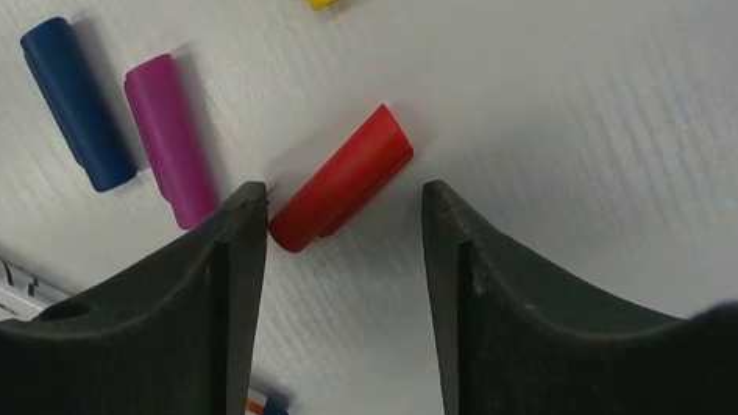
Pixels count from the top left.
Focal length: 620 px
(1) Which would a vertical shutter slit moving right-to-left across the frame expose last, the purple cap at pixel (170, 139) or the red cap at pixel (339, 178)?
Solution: the purple cap
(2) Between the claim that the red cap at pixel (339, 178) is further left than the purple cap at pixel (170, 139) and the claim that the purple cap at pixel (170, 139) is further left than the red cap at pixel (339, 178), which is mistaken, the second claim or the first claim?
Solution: the first claim
